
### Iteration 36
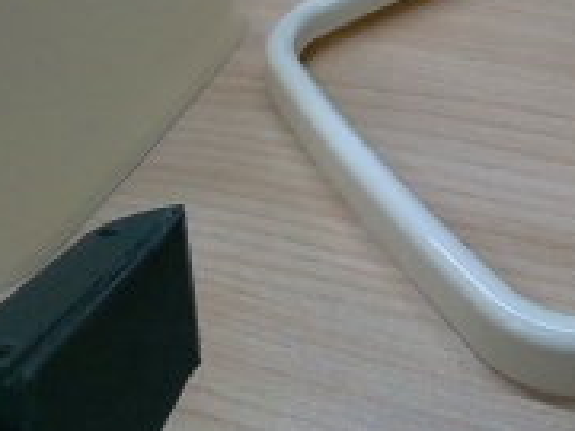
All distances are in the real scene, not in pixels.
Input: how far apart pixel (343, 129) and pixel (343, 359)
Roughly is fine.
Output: 6 cm
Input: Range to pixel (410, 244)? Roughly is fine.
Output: 16 cm
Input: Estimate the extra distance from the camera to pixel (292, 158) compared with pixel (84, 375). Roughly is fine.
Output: 13 cm

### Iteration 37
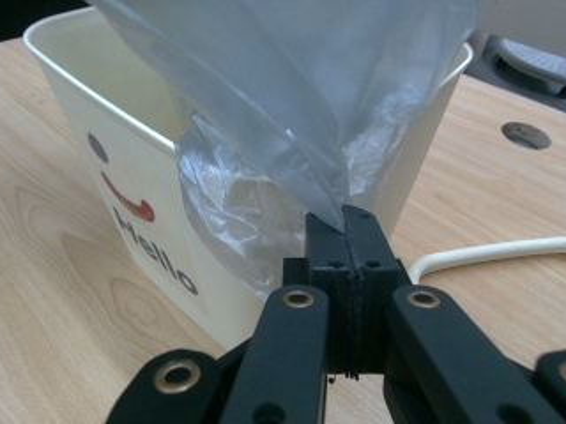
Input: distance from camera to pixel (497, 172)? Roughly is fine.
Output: 34 cm
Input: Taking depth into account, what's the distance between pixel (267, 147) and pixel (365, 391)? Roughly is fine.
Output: 16 cm
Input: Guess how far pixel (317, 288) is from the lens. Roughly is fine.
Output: 7 cm

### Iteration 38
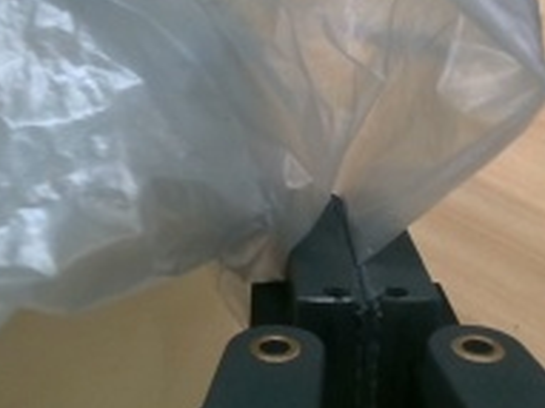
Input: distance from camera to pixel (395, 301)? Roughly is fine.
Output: 8 cm
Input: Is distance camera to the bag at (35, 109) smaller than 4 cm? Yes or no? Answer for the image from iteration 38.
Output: No

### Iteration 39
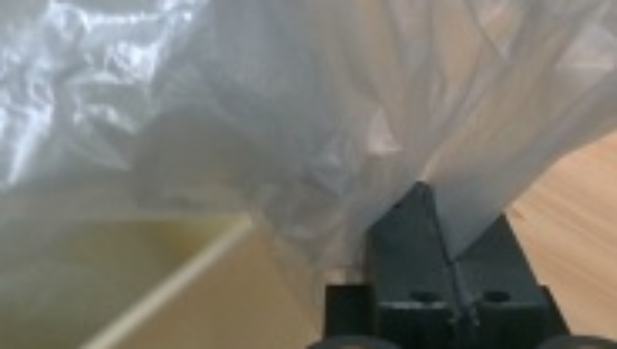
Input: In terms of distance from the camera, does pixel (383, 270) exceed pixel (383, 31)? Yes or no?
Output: No
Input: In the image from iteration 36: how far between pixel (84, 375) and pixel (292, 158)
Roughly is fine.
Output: 14 cm
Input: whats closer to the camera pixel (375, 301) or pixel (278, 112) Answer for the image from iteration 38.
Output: Pixel (375, 301)
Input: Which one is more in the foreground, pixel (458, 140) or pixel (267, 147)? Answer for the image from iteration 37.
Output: Pixel (267, 147)
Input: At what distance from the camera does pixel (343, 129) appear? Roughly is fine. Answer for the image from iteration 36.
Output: 18 cm
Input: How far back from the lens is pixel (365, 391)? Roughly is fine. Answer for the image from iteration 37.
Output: 21 cm
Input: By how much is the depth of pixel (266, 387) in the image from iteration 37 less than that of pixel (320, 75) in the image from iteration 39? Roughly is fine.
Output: 6 cm
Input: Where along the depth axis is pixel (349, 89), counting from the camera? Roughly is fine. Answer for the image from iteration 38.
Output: 11 cm
